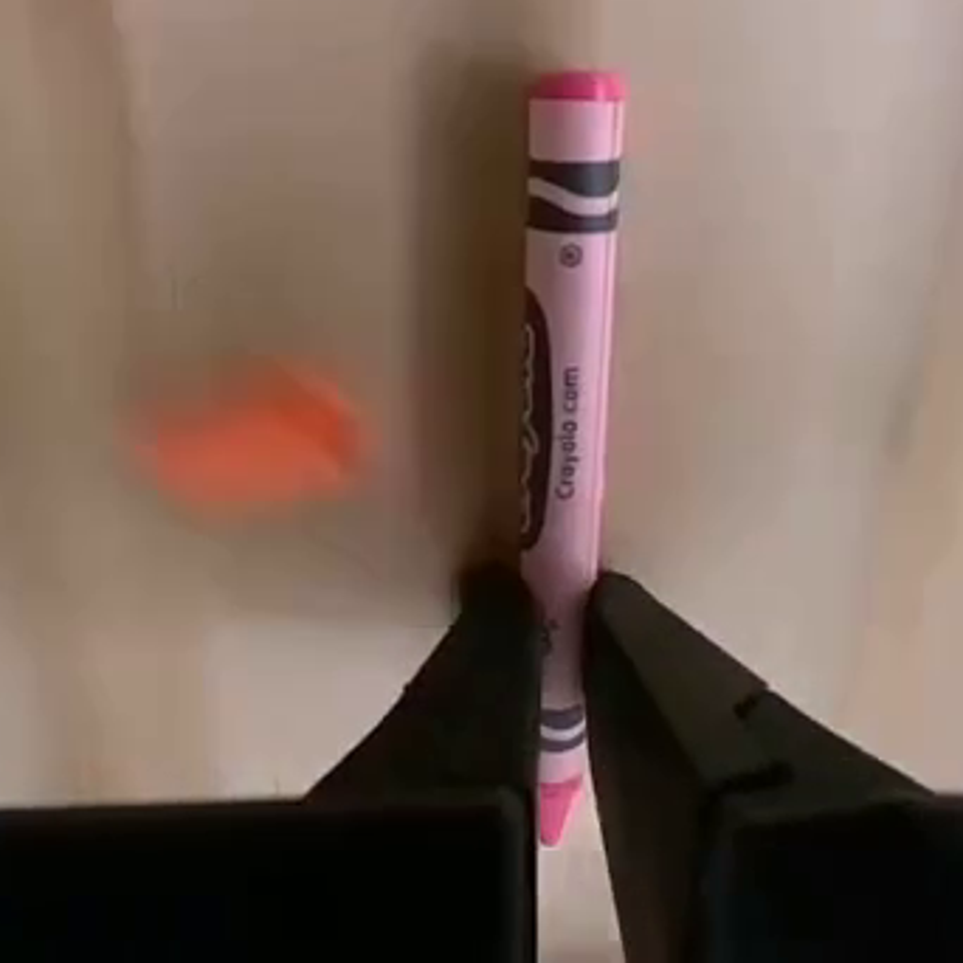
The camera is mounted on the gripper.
What's the real length of the orange fragment, longest dimension?
2.4 cm
what depth is the orange fragment at
A) 5.1 cm B) 9.9 cm C) 2.6 cm
B
what depth is the pink crayon at
A) 8.7 cm B) 4.1 cm C) 6.0 cm
A
